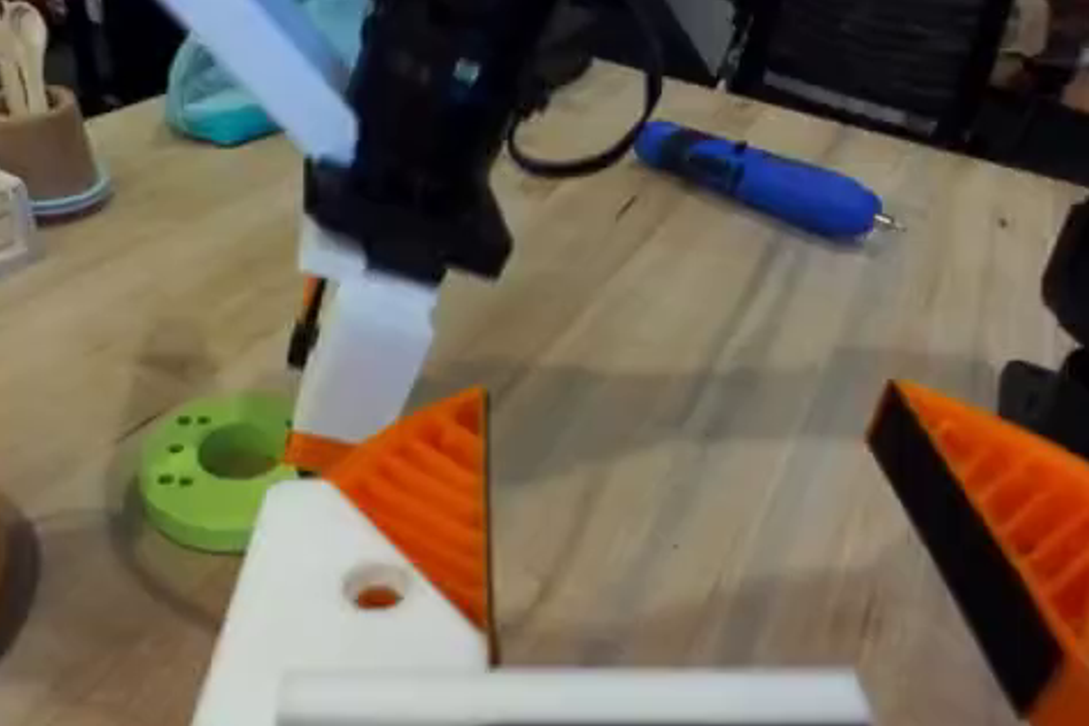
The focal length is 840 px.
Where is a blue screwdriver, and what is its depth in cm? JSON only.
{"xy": [816, 198], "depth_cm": 63.0}
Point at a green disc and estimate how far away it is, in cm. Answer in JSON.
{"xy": [214, 446], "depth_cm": 38.4}
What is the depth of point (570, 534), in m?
0.381
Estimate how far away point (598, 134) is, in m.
0.775
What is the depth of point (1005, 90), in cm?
148.7
